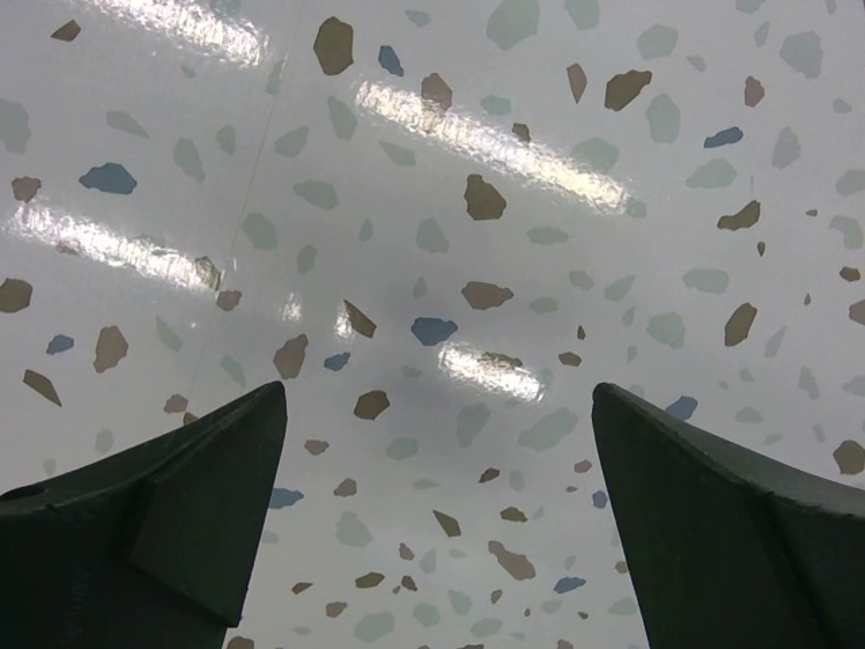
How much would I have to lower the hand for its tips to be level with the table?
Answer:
The drop is 3.0 in.
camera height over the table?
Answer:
The camera is at 8.4 in.
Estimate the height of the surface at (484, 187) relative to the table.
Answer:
Its height is 0.0 in.
